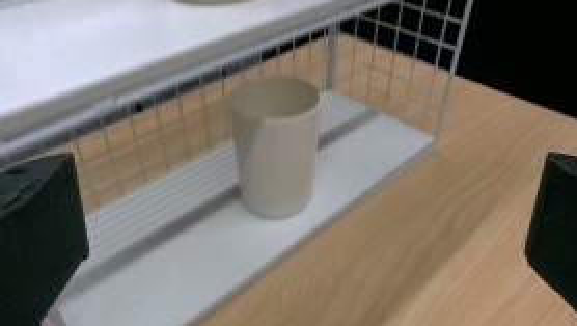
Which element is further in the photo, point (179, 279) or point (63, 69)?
point (179, 279)

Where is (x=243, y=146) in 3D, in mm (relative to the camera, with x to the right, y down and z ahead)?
(-35, -13, 351)

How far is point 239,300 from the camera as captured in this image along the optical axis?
343mm

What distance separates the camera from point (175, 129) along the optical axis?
53.2 centimetres

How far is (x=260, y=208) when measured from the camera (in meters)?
0.38

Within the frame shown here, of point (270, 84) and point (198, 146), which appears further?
point (198, 146)

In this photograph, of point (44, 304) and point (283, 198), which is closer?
point (44, 304)

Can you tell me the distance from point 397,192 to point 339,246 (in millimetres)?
96

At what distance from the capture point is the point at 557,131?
1.774ft

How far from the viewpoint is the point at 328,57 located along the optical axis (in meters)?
0.55

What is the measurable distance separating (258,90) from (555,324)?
0.938ft

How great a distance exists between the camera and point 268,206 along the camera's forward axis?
1.247 feet

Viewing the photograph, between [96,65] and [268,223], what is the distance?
218 mm

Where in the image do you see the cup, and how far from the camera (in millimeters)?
(277,142), 337 millimeters

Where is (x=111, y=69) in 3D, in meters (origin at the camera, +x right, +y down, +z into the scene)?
(-0.080, -0.042, 0.202)

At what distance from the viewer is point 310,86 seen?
1.180 feet

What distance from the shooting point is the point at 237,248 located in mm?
365

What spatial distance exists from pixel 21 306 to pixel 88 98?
14.2 cm
